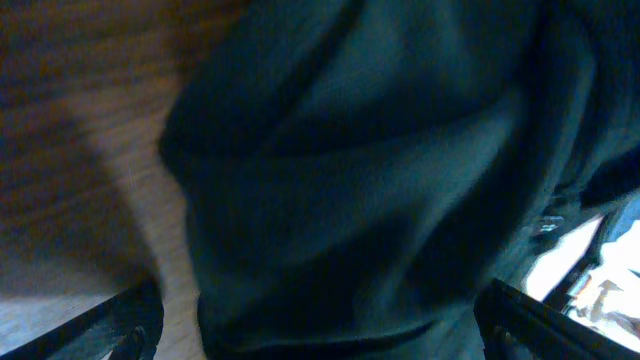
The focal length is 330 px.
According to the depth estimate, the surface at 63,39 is 6.4 cm from the camera.
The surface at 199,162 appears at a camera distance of 8.5 cm.
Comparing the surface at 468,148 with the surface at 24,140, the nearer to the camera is the surface at 24,140.
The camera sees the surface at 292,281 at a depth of 10.4 cm.
